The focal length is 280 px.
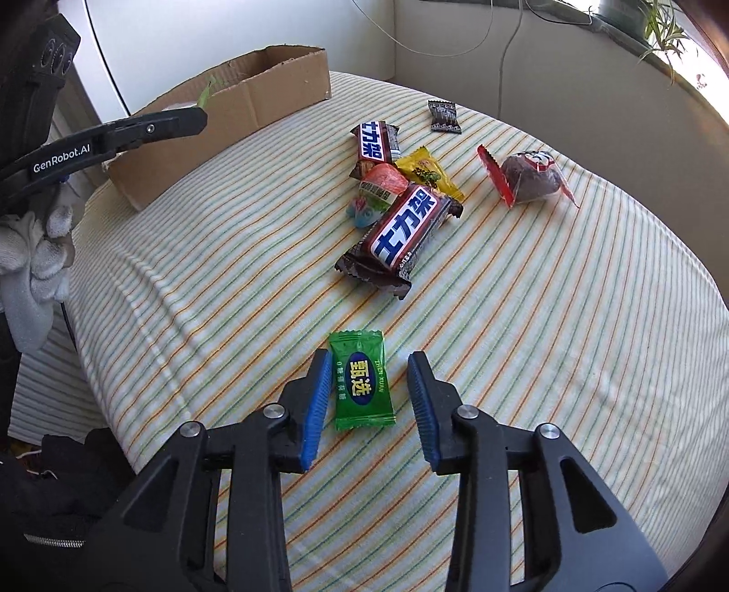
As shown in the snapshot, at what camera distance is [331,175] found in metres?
0.196

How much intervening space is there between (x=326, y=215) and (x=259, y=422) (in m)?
0.137

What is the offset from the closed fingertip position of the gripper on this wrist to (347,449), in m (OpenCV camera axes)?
(-0.010, 0.034, -0.021)

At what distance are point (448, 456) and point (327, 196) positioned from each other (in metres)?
0.170

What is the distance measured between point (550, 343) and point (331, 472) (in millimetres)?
127

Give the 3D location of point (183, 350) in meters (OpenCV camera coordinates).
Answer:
(-0.103, 0.036, 0.130)

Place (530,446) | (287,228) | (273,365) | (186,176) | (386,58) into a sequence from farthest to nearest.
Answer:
1. (386,58)
2. (186,176)
3. (287,228)
4. (273,365)
5. (530,446)

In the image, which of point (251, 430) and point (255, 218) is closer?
point (251, 430)

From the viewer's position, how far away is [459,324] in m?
0.136

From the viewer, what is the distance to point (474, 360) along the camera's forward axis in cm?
12.6

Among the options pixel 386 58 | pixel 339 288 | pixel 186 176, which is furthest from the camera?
pixel 386 58

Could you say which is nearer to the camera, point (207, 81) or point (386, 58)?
point (207, 81)

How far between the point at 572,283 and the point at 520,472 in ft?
0.424

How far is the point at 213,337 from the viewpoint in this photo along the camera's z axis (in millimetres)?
135

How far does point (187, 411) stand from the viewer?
115 mm

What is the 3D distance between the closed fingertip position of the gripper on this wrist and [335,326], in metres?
0.026

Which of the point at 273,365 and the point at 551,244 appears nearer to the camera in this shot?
the point at 273,365

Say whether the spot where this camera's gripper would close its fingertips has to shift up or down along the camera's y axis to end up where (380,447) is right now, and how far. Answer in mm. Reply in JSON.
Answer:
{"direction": "down", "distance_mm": 33}

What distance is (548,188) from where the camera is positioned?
0.520ft

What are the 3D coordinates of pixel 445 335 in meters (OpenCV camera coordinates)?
(0.039, 0.024, 0.134)

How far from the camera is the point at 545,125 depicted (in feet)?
1.419

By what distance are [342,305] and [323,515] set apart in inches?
4.11

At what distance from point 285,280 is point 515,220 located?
0.498 feet

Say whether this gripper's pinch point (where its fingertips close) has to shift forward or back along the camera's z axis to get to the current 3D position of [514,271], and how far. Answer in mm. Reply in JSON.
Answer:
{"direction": "forward", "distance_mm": 20}

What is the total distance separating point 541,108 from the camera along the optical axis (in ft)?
1.346

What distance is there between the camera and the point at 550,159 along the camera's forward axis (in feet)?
0.488

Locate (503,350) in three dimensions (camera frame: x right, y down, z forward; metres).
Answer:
(0.069, 0.032, 0.127)
